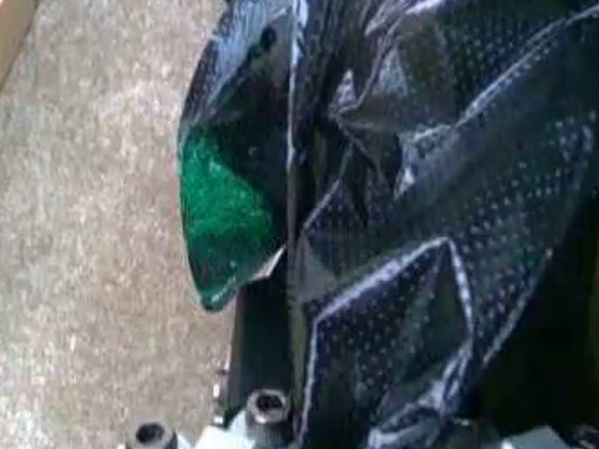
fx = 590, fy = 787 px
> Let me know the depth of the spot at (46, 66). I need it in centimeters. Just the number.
38.5
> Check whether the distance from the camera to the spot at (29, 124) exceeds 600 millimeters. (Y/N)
N
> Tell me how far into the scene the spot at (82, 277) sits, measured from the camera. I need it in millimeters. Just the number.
362
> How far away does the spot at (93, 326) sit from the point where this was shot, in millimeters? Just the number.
358
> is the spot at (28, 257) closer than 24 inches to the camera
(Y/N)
Y
